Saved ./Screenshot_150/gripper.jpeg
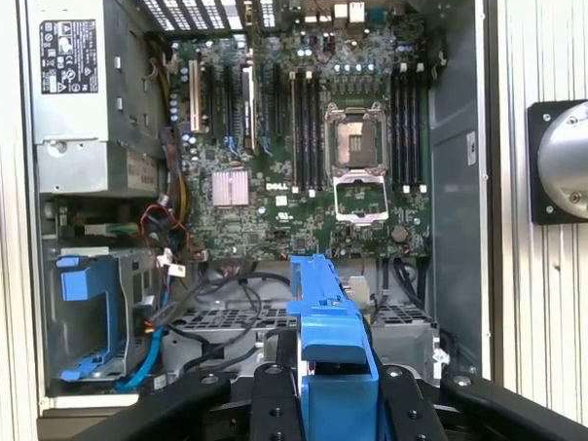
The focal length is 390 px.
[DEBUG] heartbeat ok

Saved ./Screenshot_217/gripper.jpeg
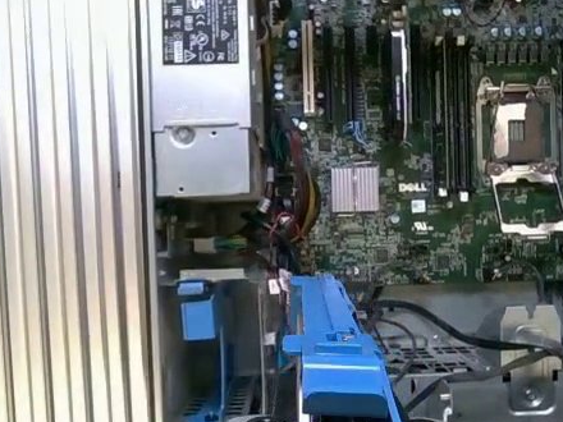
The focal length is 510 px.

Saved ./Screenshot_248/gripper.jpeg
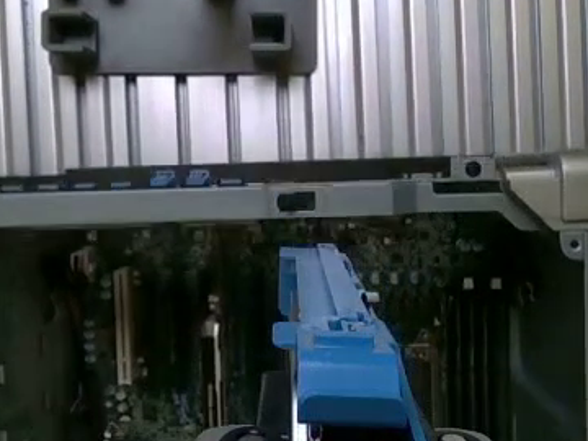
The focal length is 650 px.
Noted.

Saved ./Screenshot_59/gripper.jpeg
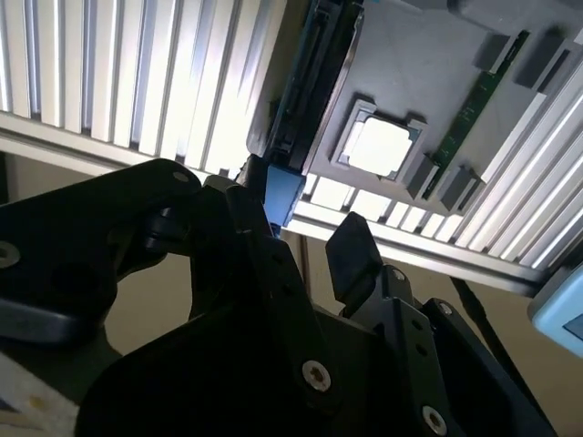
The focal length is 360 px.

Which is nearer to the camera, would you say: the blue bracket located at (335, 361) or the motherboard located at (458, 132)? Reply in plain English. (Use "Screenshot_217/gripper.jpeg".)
Looking at the blue bracket located at (335, 361) and the motherboard located at (458, 132), the camera sits closer to the blue bracket.
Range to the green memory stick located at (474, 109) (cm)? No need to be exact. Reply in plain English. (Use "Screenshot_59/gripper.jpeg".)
The green memory stick located at (474, 109) is at a depth of 27 cm.
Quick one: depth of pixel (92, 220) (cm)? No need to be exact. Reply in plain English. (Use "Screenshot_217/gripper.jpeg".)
The image puts pixel (92, 220) at a depth of 54 cm.
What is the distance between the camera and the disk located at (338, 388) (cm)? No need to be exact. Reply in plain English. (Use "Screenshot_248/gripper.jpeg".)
The camera sees the disk located at (338, 388) at a depth of 12 cm.
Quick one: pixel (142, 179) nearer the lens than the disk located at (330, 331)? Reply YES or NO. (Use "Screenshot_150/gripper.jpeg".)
NO
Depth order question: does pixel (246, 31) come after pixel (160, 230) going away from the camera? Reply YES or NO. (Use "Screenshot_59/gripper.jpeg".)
YES
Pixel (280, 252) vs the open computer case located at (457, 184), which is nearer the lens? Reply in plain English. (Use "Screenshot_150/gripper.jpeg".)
Between pixel (280, 252) and the open computer case located at (457, 184), the lens is nearest to the open computer case located at (457, 184).
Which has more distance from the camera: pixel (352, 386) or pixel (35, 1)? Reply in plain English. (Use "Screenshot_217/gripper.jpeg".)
Between pixel (35, 1) and pixel (352, 386), the greater distance from the camera belongs to pixel (35, 1).
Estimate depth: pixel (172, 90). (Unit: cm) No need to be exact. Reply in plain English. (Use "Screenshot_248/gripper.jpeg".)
Looking through the camera, pixel (172, 90) is about 50 cm away.
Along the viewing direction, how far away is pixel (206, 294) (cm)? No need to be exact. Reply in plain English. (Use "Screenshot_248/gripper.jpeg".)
By my estimate, pixel (206, 294) is 50 cm from the camera.
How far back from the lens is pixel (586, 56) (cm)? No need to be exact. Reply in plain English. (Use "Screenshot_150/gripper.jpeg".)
The range from the camera to pixel (586, 56) is 53 cm.
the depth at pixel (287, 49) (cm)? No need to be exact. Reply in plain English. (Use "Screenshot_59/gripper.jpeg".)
The camera's distance to pixel (287, 49) comes out to 26 cm.
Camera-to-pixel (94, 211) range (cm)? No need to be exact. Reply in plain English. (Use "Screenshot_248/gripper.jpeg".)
The camera sees pixel (94, 211) at a depth of 34 cm.
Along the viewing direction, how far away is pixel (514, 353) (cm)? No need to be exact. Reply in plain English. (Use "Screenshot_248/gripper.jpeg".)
The camera is separated from pixel (514, 353) by 50 cm.
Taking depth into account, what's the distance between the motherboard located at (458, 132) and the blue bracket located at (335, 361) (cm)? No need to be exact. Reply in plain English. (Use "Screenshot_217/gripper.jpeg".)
distance from the motherboard located at (458, 132) to the blue bracket located at (335, 361) is roughly 42 cm
